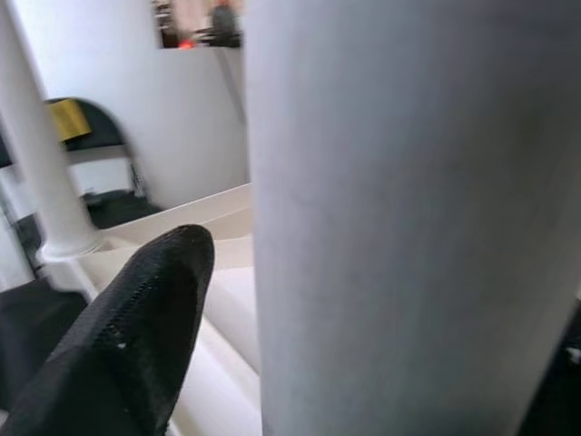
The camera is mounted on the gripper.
the point at column 358, row 306 depth ... 61 mm
the point at column 432, row 216 depth ... 56 mm
the point at column 149, row 312 depth ... 63 mm
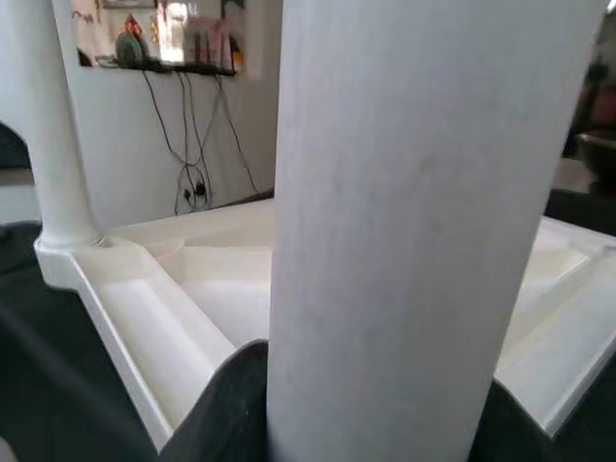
the point at column 314, row 362 depth ... 59 mm
the point at column 262, row 429 depth ... 64 mm
the thick white leg near column 414, row 221 depth ... 56 mm
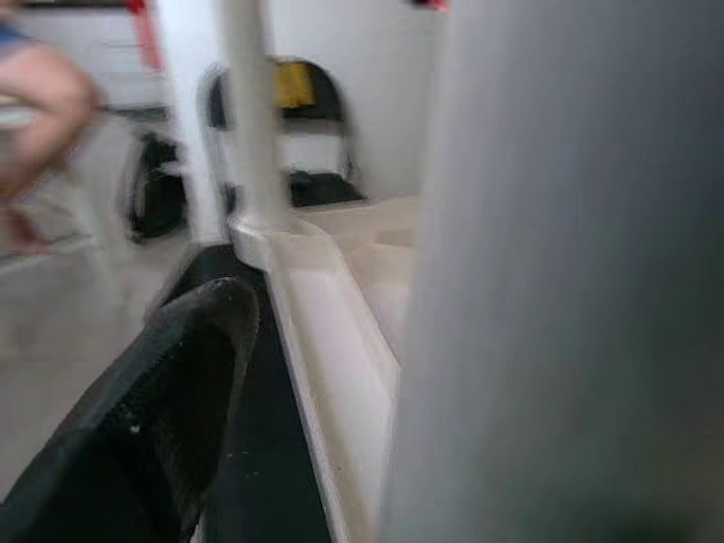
the point at column 699, row 17 depth ... 62 mm
the point at column 569, row 292 depth ... 73 mm
the point at column 632, row 72 depth ... 64 mm
